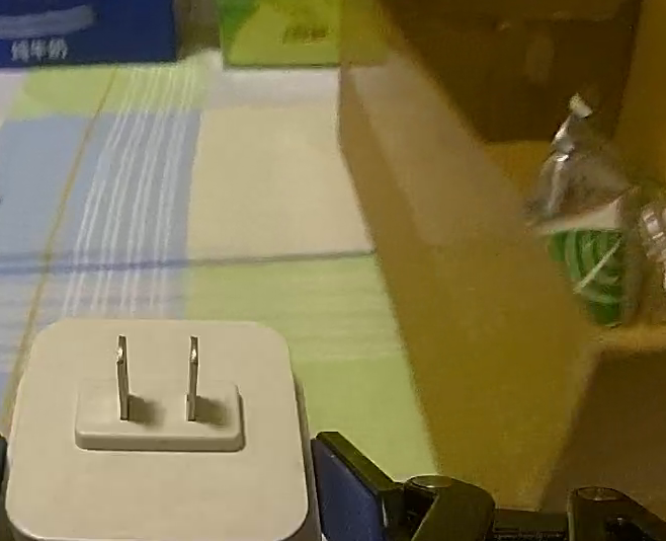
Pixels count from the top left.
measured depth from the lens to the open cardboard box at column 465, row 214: 240 mm.
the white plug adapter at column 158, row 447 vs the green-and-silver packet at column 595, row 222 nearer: The white plug adapter.
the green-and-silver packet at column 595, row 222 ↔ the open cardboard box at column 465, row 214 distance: 140 mm.
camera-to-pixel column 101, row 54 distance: 571 mm.
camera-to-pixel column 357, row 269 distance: 392 mm.
